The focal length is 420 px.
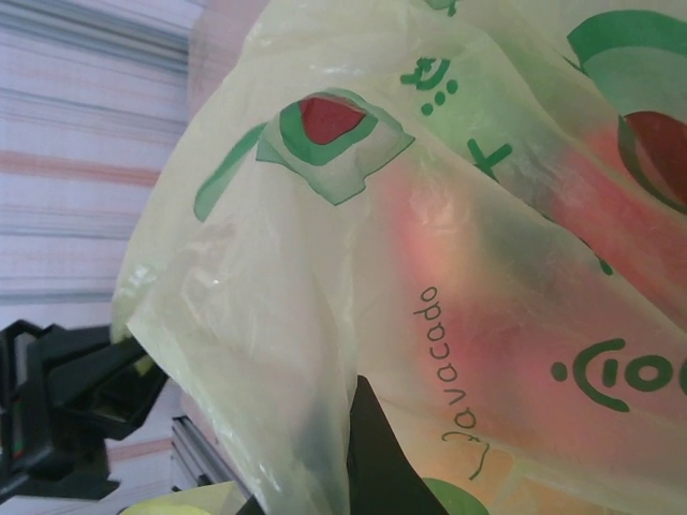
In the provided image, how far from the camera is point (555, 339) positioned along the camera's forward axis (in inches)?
8.18

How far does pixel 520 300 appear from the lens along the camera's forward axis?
0.722 feet

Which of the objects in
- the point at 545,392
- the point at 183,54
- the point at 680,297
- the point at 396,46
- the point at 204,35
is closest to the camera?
the point at 680,297

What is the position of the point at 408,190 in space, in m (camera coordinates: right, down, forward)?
(0.039, -0.037, 0.245)

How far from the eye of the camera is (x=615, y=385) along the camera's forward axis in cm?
18.8

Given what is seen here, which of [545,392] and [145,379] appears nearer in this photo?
[545,392]

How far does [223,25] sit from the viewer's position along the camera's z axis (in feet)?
2.02

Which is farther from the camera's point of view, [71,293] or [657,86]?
[71,293]

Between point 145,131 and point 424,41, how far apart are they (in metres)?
0.70

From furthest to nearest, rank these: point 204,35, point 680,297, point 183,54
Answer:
1. point 183,54
2. point 204,35
3. point 680,297

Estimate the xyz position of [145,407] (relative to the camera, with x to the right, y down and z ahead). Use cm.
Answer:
(-11.4, 8.9, 24.6)

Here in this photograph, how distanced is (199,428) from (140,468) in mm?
250

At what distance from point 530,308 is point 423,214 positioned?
0.251 feet

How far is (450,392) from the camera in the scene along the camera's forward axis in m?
0.22

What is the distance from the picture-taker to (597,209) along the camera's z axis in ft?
0.65

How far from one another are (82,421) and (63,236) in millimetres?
620

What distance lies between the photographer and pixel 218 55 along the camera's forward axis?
63.8 cm

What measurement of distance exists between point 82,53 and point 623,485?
36.37 inches

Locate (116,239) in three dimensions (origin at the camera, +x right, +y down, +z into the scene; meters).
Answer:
(-0.412, -0.028, 0.772)

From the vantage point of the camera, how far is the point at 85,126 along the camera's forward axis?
2.439 feet

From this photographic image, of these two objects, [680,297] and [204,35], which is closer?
[680,297]

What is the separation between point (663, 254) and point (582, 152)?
0.06m

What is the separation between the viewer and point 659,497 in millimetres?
171
